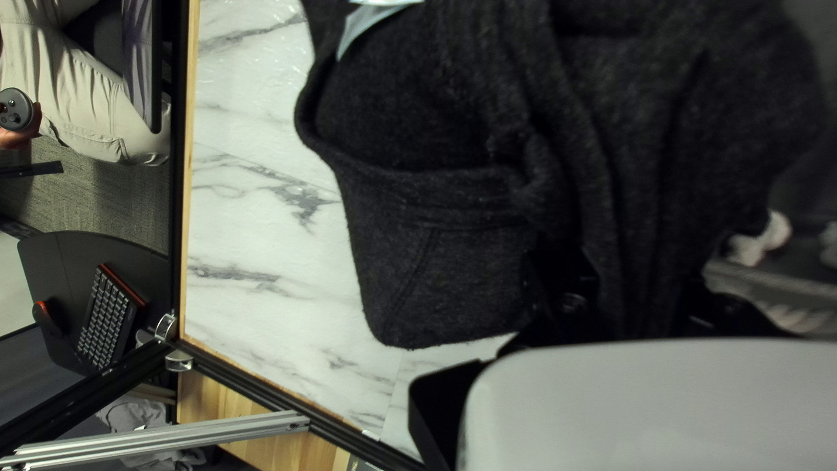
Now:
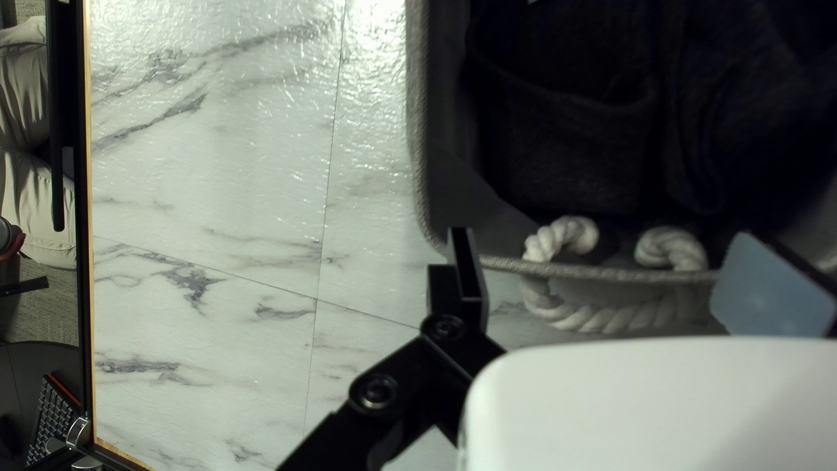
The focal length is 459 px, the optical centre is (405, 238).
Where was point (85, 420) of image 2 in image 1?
[172, 317]
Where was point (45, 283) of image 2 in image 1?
[59, 167]
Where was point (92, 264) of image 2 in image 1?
[189, 171]
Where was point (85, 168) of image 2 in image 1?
[185, 69]
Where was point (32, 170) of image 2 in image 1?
[66, 52]
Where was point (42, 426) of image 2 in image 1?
[96, 312]
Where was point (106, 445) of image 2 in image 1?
[193, 341]
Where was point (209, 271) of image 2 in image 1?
[323, 191]
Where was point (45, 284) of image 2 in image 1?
[59, 169]
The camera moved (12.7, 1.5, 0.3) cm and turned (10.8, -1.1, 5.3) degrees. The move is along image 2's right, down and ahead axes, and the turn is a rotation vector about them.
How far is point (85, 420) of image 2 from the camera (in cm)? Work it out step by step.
Same point in image 1: (172, 317)
Lens distortion: small
With the camera's turn undone = (172, 317) rotated by (-10.8, 1.1, -5.3) degrees = (183, 431)
Disparity in x = 183 - 85 = 98 px
Pixels from centre = 183 - 405 = -222 px
Depth = (focal length * move right - pixels from centre * move ahead) / disparity = (459 * 12.7 - (-222) * 0.3) / 98 = (5829.3 - (-66.6)) / 98 = 5895.9 / 98 = 60.2 cm
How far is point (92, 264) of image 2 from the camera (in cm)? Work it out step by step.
Same point in image 1: (189, 171)
Lens distortion: small
With the camera's turn undone = (189, 171) rotated by (-10.8, 1.1, -5.3) degrees = (200, 278)
Disparity in x = 200 - 92 = 108 px
Pixels from centre = 200 - 405 = -205 px
Depth = (focal length * move right - pixels from centre * move ahead) / disparity = (459 * 12.7 - (-205) * 0.3) / 108 = (5829.3 - (-61.5)) / 108 = 5890.8 / 108 = 54.5 cm
